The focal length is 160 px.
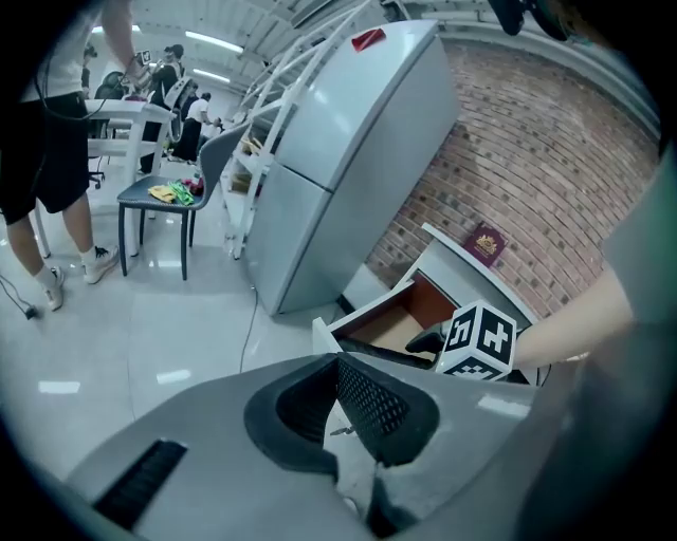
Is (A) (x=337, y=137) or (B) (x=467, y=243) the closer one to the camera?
(A) (x=337, y=137)

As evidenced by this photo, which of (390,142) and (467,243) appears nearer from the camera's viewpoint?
(390,142)

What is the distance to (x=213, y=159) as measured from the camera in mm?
412

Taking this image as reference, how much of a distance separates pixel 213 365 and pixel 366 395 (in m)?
0.727

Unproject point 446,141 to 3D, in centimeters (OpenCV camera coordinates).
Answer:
(63.4, -76.2, 66.3)

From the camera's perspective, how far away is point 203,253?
86.5 centimetres

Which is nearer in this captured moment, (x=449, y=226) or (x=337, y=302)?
(x=449, y=226)

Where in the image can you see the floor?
(139, 339)

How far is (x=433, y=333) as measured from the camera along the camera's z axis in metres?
0.251

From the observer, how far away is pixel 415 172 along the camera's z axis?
2.255 ft

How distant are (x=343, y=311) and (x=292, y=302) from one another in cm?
42.7

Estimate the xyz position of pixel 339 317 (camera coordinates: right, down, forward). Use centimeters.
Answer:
(1.0, 30.5, 104.4)

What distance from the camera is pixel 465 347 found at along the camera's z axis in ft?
0.434

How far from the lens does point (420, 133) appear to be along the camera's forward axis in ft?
1.691

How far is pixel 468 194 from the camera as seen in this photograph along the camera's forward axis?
0.644 meters

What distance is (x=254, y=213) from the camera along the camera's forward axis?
2.782 ft

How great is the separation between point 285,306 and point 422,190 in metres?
1.002

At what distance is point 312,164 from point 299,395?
0.636 m
